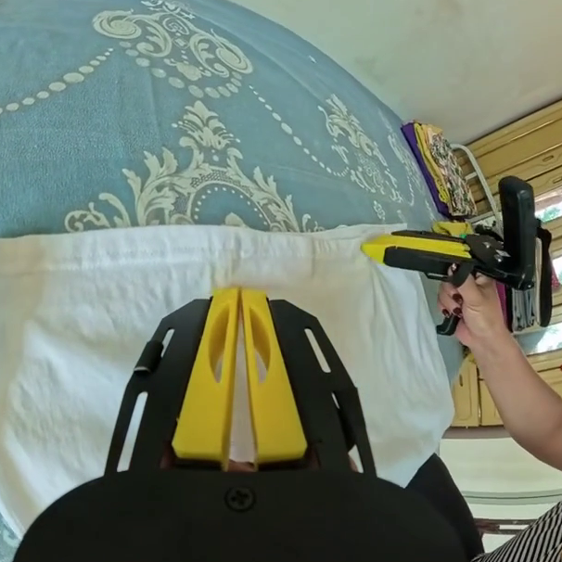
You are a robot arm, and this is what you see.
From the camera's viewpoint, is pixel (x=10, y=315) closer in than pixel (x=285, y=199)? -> Yep.
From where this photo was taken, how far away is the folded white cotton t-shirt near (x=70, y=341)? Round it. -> From the viewpoint of this photo, the folded white cotton t-shirt near (x=70, y=341) is 16 cm away.
